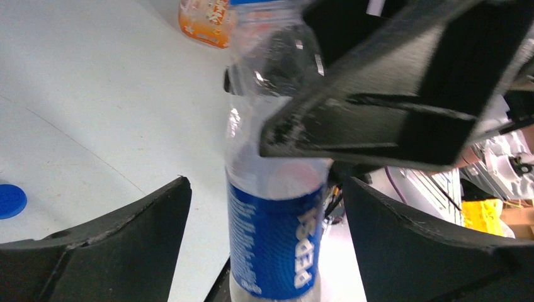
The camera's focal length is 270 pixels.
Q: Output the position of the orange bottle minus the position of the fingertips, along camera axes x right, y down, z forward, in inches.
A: (-3.8, -8.9, 10.9)
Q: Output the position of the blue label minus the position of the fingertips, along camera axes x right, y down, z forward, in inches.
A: (0.2, 0.5, -1.5)
